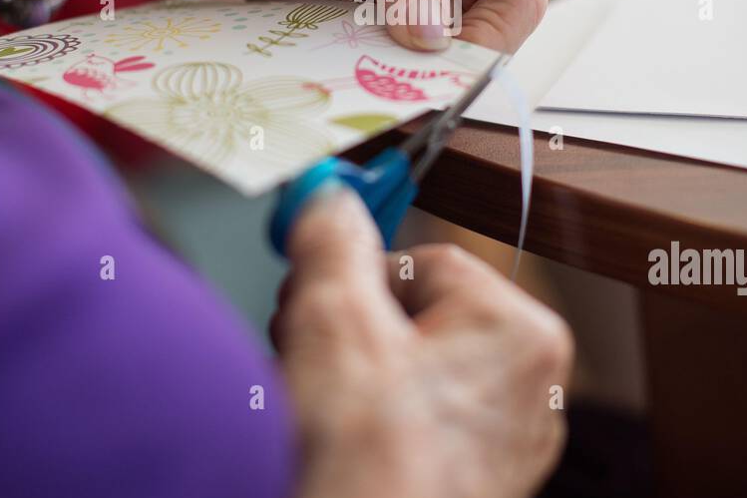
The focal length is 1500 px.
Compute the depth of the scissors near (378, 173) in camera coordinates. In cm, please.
37.4 cm
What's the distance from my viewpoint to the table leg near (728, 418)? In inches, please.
18.7 in
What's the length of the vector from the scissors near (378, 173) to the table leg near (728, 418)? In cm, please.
17.1 cm
